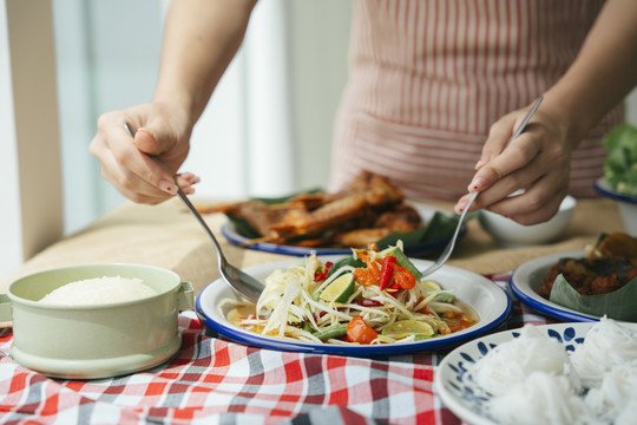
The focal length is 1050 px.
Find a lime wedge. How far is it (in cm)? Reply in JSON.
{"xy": [407, 329], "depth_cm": 82.8}
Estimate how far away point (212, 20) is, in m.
1.178
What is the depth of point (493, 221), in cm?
116.7
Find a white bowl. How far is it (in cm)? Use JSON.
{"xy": [527, 233], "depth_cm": 115.6}
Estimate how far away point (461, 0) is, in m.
1.351
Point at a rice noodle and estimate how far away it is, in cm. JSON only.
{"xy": [519, 360], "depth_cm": 70.4}
